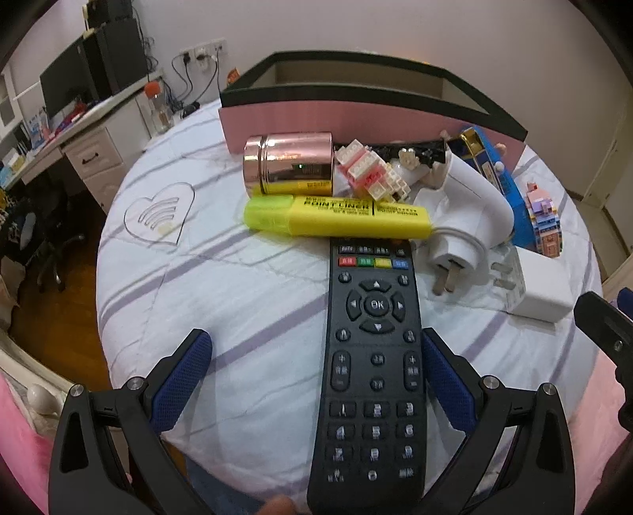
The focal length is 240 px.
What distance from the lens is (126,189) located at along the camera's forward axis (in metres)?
0.18

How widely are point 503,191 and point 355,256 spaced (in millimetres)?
114

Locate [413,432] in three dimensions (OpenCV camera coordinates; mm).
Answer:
(38, 64, 69)

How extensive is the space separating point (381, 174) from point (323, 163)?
0.107ft

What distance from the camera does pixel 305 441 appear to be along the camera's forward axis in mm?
80

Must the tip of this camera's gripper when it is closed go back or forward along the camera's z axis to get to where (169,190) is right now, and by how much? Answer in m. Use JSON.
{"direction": "forward", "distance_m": 0.038}

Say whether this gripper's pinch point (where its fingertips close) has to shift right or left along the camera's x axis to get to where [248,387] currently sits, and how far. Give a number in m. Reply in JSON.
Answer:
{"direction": "left", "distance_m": 0.027}

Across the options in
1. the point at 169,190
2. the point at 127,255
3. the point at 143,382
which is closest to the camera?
the point at 143,382

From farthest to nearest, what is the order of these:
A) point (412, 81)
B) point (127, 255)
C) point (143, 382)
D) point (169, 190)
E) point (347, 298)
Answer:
point (412, 81) → point (169, 190) → point (127, 255) → point (347, 298) → point (143, 382)

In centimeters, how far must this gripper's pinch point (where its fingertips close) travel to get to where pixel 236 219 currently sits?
7.9

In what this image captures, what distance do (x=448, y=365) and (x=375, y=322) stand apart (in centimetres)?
3.7

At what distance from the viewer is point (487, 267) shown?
12.4cm

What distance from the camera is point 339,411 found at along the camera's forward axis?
0.08 meters

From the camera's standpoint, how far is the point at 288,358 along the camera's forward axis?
101 mm

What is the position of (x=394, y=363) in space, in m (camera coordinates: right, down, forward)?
(0.034, 0.041, 0.088)

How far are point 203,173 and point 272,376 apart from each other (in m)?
0.16

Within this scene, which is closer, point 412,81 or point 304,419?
point 304,419

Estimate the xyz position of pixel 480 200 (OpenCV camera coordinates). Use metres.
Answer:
(0.086, -0.030, 0.099)

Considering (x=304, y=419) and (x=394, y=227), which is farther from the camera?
(x=394, y=227)

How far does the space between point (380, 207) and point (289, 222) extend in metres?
0.05

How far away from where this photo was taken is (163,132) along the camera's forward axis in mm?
850

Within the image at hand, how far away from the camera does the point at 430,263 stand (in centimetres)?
12.6

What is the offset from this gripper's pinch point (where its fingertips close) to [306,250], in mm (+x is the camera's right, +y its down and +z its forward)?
(-2, -40, 2)

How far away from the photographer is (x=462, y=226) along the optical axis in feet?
0.34

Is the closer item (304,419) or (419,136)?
(304,419)

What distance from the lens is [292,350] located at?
103mm
